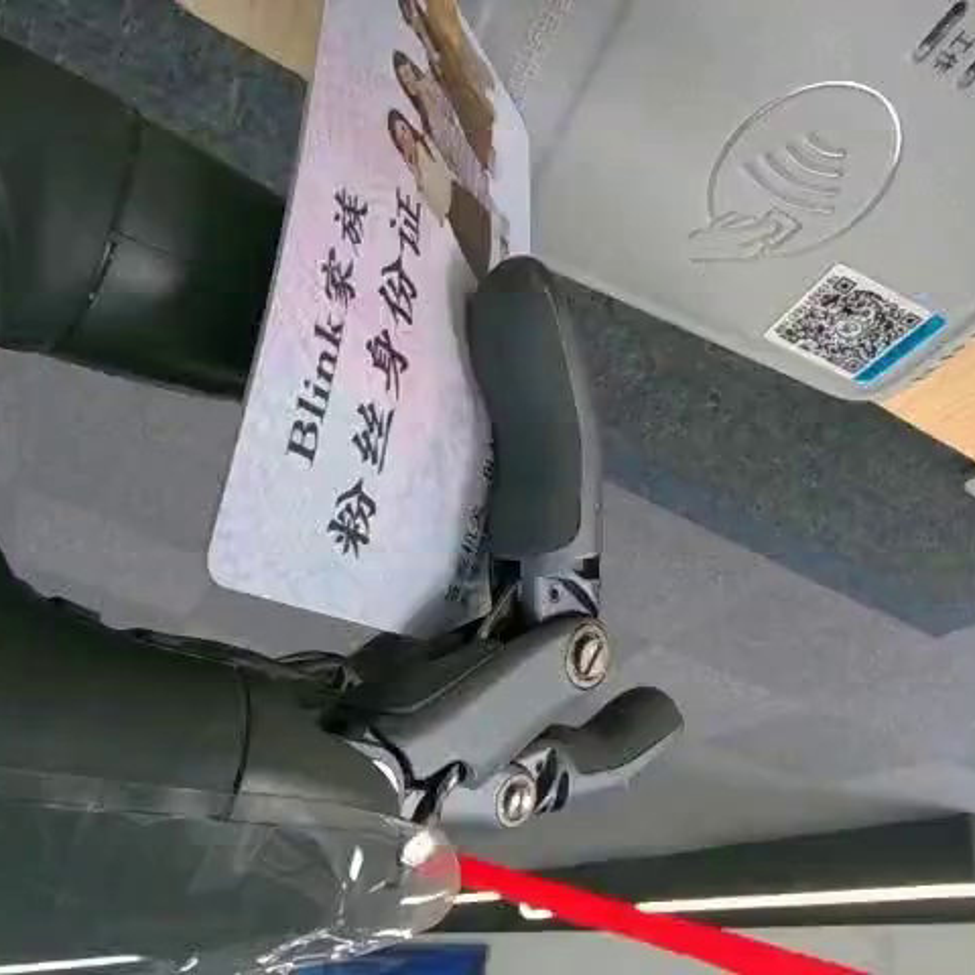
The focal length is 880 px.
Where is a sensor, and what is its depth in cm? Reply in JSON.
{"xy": [864, 183], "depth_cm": 14.0}
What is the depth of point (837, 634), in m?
2.024
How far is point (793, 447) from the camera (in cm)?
146.7
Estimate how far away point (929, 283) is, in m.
0.154
